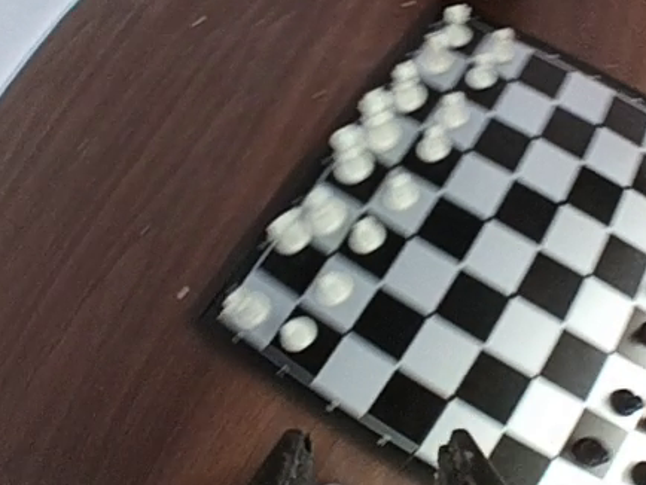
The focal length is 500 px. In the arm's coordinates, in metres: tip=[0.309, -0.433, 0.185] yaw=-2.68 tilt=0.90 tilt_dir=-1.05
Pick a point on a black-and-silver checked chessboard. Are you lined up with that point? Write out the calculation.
Black-and-silver checked chessboard: at (494, 311)
Spot straight below the gripper: (400, 437)
Gap right in the picture ~ 0.051 m
Gap up in the picture ~ 0.064 m
Picture right, in the arm's axes = (cos(yaw), sin(yaw)) = (cos(-2.68), sin(-2.68)) = (-0.895, -0.445)
Picture up, in the arm's axes = (-sin(yaw), cos(yaw)) = (0.445, -0.895)
Move = gap right * picture right + gap up * picture up = 0.051 * (-0.895, -0.445) + 0.064 * (0.445, -0.895) = (-0.017, -0.080) m
New position = tip + move = (0.309, -0.433) + (-0.017, -0.080) = (0.292, -0.513) m
Distance to move = sqrt((-0.017)**2 + (-0.080)**2) = 0.082 m
Lined up (within 0.02 m)? 0.082 >= 0.02, so no
